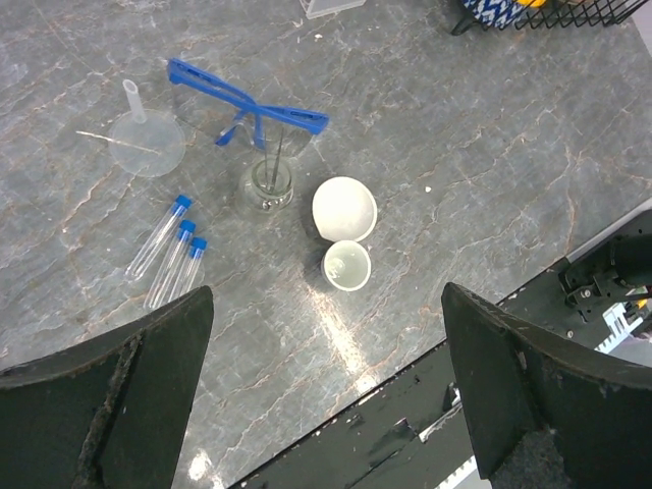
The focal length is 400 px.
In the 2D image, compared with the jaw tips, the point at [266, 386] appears lower.
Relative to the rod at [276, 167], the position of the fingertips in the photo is lower.
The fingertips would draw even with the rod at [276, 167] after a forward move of 0.162 m.
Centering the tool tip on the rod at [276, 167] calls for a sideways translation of 0.040 m to the left.
